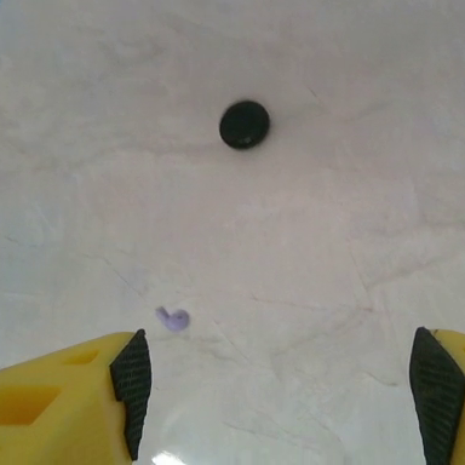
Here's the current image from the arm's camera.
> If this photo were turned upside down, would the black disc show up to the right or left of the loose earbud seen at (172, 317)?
left
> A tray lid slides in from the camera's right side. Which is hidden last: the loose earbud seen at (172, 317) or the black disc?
the loose earbud
